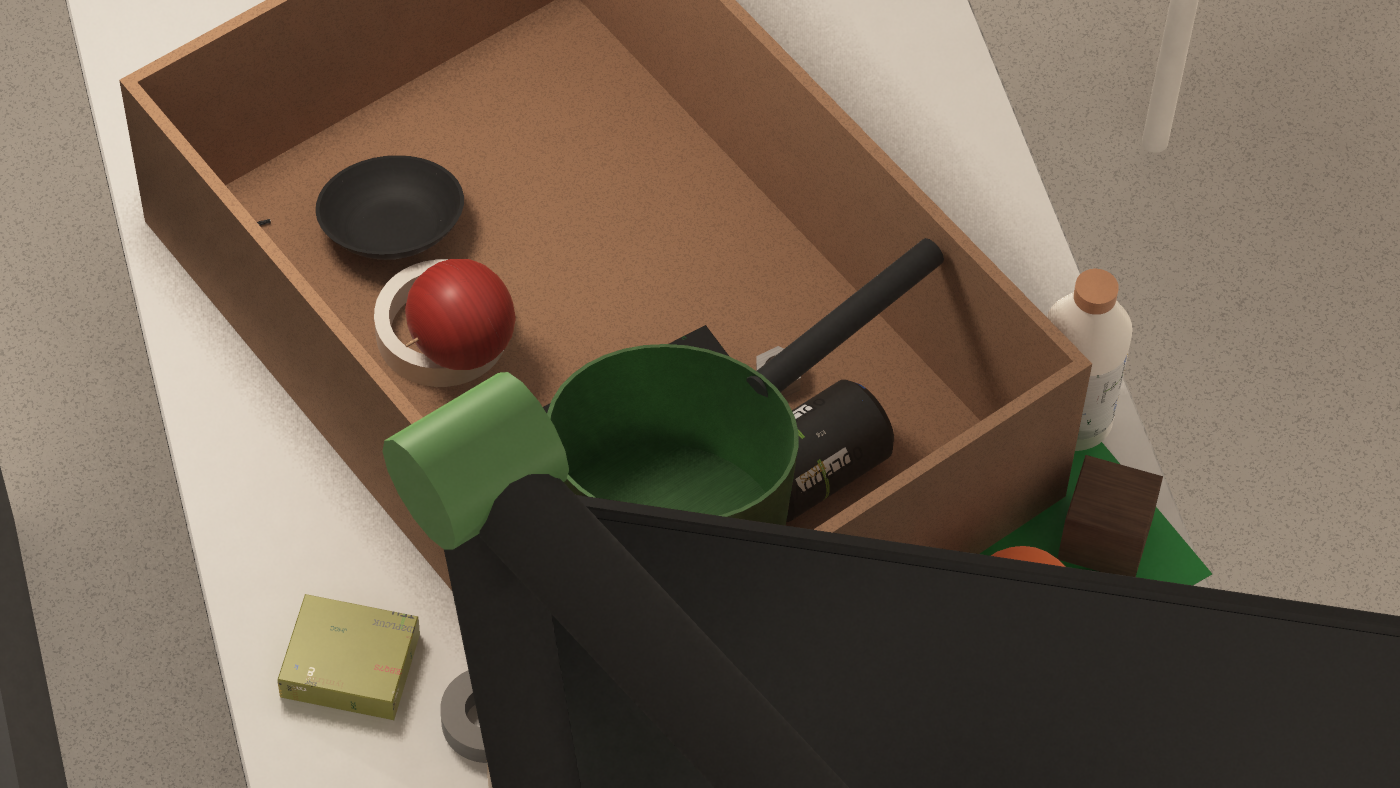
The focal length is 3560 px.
Q: how far away is the cube located at (1109, 517) from the box located at (349, 657)
(A) 27 centimeters
(B) 7 centimeters
(C) 54 centimeters
(D) 14 centimeters
A: (C) 54 centimeters
Q: distance camera the box located at (349, 657)
(A) 245 centimeters
(B) 506 centimeters
A: (A) 245 centimeters
Q: Measure how far the bowl located at (390, 206) and the surface at (269, 344) are from each other.
(A) 17 centimeters
(B) 27 centimeters
A: (A) 17 centimeters
